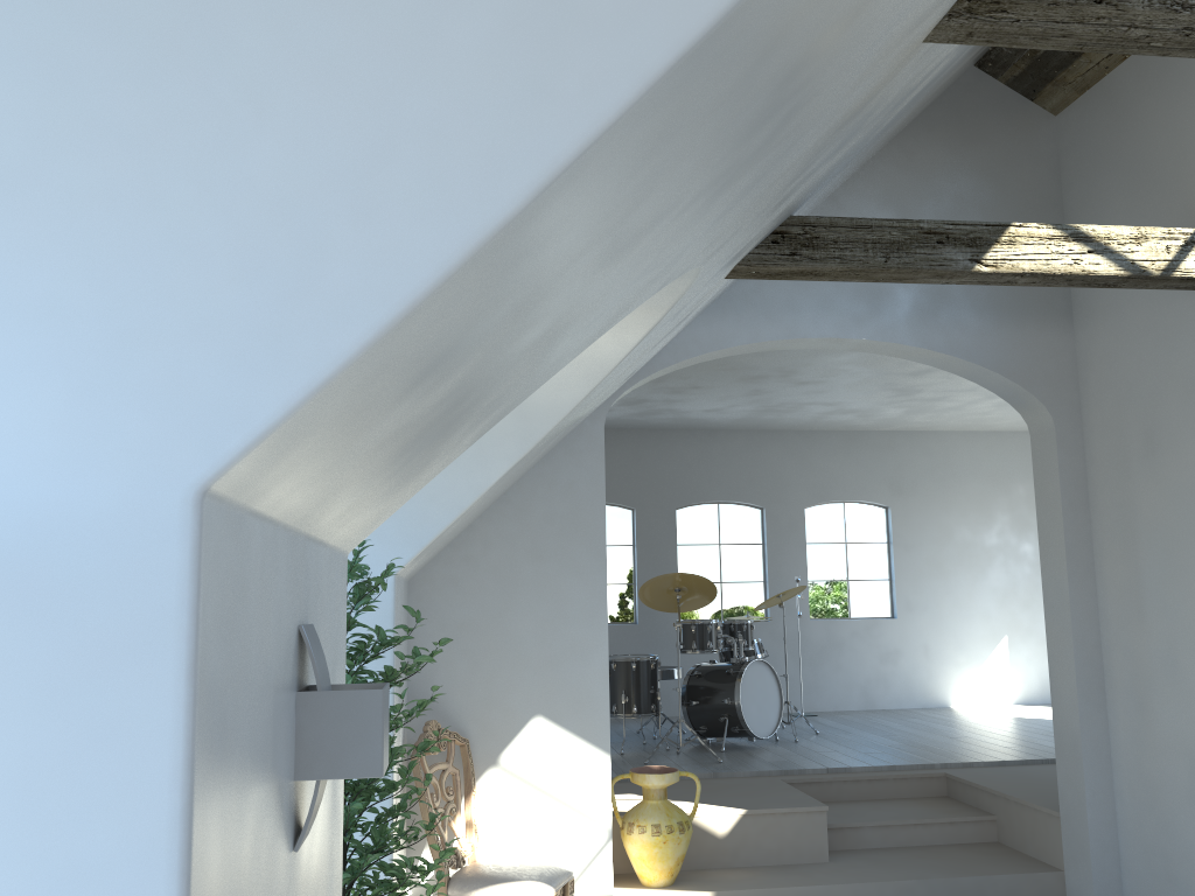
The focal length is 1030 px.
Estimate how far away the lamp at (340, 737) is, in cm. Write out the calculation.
Edges: (301, 623), (296, 852)
True span: about 35.2 cm
Span in pixels = sqrt((301 - 296)^2 + (852 - 623)^2) = 229 px
Depth = focal length * true span / span in pixels = 1030 * 35.2 / 229 = 158.3 cm
